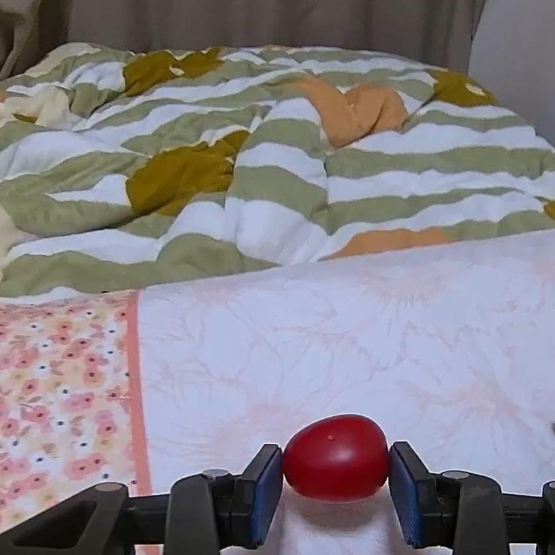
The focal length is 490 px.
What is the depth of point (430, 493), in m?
0.111
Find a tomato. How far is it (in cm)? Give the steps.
Pixel: (335, 457)
Endpoints: (333, 415), (338, 503)
Size in the image = sqrt((338 - 333)^2 + (503 - 415)^2) = 88 px
True size: about 2.8 cm
Distance = focal length * true size / size in the image = 490 * 2.8 / 88 = 15.6 cm
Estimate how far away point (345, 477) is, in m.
0.145
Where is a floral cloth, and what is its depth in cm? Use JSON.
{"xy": [370, 334], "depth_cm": 24.3}
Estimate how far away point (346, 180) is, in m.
0.687
